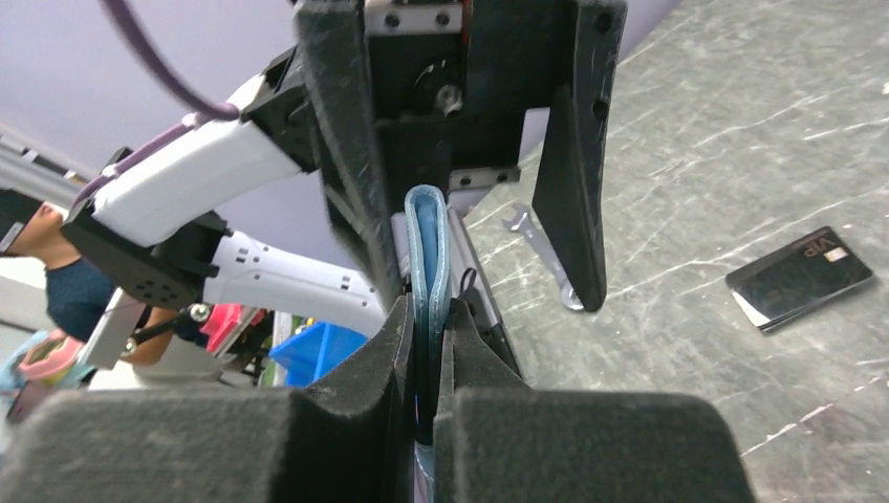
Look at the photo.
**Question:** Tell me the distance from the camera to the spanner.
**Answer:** 655 millimetres.

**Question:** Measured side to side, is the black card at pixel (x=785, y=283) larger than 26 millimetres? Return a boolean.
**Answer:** True

